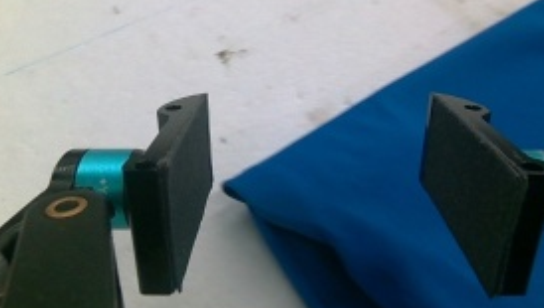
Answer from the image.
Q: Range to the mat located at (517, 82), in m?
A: 0.191
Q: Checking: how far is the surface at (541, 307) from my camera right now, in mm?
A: 126
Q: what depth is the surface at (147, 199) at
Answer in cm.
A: 7.7
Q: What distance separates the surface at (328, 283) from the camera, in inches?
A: 5.0
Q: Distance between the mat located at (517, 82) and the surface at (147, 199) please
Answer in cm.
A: 18.0
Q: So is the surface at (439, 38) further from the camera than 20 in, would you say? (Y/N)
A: N
